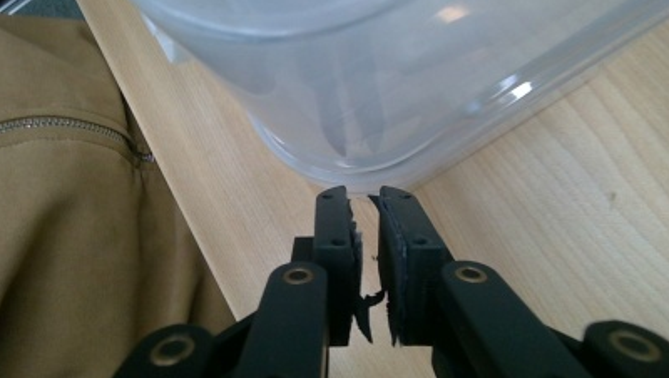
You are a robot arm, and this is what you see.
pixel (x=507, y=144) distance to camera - 8.1 inches.
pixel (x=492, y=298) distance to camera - 2.4 inches.
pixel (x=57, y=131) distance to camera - 8.2 inches.
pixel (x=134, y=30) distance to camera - 10.5 inches.
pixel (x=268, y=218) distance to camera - 8.9 inches.
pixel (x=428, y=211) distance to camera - 8.3 inches.
